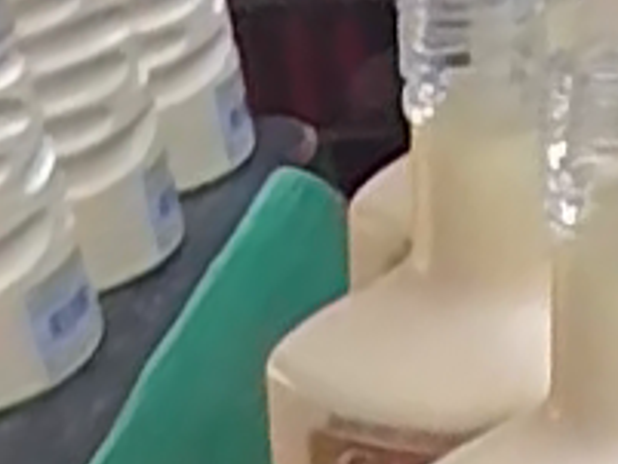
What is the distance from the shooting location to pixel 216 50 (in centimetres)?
79.3

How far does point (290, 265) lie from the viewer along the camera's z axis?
0.800 meters

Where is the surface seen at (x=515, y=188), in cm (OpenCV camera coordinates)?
(4.0, -0.8, 33.9)

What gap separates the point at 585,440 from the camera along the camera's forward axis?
0.993ft

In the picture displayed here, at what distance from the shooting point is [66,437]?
2.257ft

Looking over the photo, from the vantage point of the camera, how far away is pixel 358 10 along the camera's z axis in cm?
158.8

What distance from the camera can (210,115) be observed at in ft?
2.743

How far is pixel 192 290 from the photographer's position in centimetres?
74.8

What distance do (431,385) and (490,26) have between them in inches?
2.97

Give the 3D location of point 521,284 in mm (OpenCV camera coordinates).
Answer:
(43, 10, 347)

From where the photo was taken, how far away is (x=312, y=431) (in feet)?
1.235

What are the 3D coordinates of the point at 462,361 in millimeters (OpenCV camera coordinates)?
(32, 27, 360)

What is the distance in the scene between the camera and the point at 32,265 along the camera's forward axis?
0.689 metres
